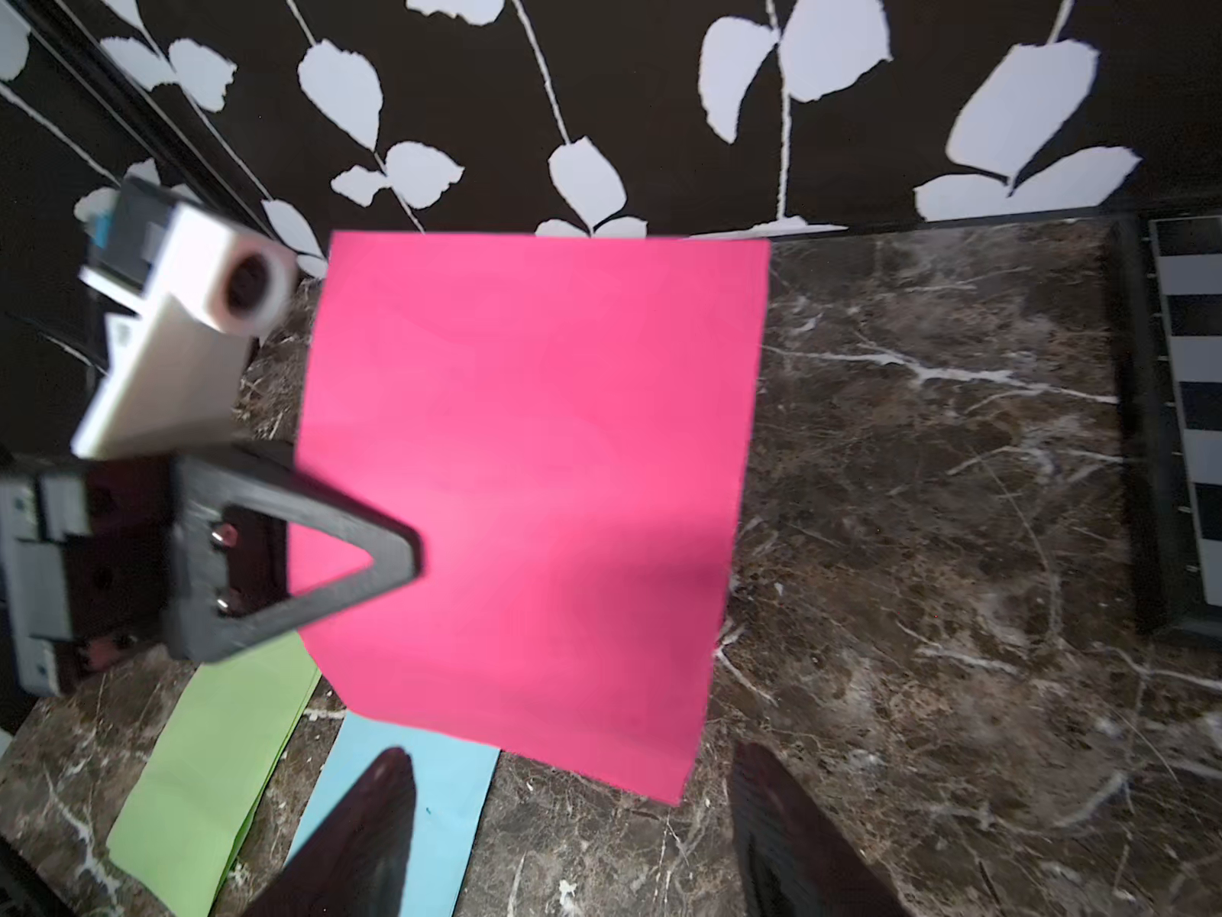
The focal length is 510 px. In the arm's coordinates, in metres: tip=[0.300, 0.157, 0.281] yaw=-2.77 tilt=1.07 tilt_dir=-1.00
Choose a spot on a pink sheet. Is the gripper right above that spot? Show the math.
Pink sheet: pixel (529, 399)
Going straight down, the gripper lands at: (651, 790)
Gap right in the image: about -0.014 m
Gap up in the image: about 0.090 m
Image right, in the arm's axes = (cos(yaw), sin(yaw)) = (cos(-2.77), sin(-2.77)) = (-0.932, -0.363)
Image up, in the arm's axes = (-sin(yaw), cos(yaw)) = (0.363, -0.932)
Move = gap right * image right + gap up * image up = -0.014 * (-0.932, -0.363) + 0.090 * (0.363, -0.932) = (0.046, -0.079) m
New position = tip + move = (0.300, 0.157) + (0.046, -0.079) = (0.346, 0.078) m
Distance to move = sqrt(0.046^2 + (-0.079)^2) = 0.091 m
Lined up (within 0.02 m)? 0.091 >= 0.02, so no
